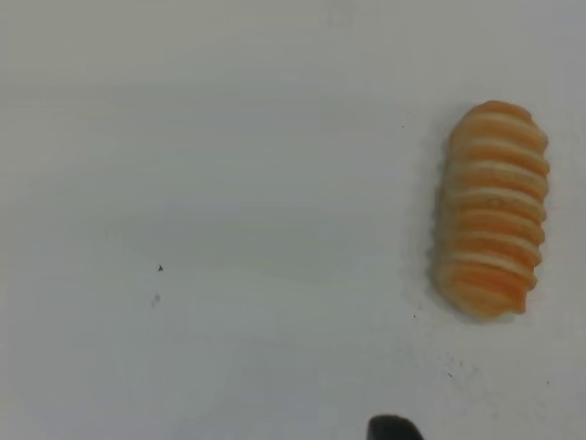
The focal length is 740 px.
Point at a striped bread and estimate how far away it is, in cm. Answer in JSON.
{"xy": [495, 182], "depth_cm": 46.5}
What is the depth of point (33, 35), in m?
0.544
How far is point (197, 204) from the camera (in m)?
0.498
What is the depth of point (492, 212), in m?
0.456
